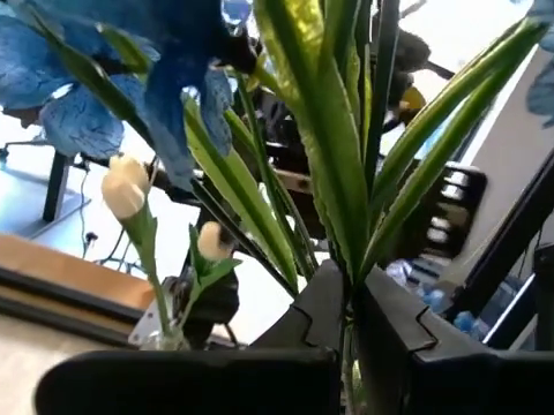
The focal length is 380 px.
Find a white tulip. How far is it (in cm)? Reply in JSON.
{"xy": [216, 251], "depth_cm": 36.9}
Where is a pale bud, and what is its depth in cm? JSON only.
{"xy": [124, 196], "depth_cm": 35.6}
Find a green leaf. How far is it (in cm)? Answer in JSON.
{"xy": [314, 97], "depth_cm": 8.1}
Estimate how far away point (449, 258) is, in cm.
23.0
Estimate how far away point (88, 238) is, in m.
1.99
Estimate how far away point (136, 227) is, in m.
0.38
